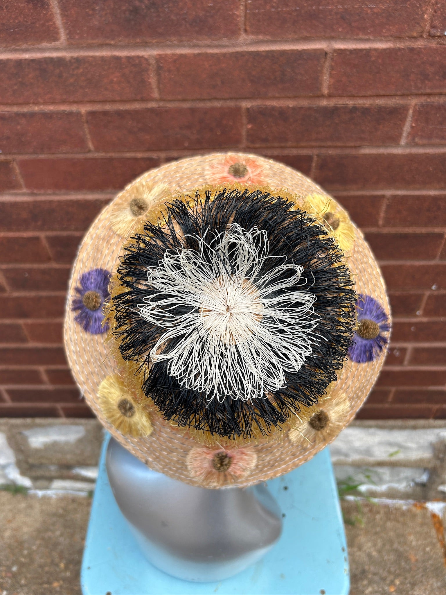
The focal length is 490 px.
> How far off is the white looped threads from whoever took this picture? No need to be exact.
I'd say 40 cm.
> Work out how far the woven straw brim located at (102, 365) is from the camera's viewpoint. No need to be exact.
Looks like 51 cm.
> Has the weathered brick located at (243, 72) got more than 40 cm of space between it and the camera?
yep
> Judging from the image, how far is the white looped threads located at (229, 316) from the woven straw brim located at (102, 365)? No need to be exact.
roughly 18 cm
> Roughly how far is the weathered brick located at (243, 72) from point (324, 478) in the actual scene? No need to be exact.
I'd say 62 cm.
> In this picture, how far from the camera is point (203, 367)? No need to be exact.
It's 39 cm away.
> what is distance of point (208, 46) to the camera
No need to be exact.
Close to 59 cm.
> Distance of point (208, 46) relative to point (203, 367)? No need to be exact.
That's roughly 41 cm.
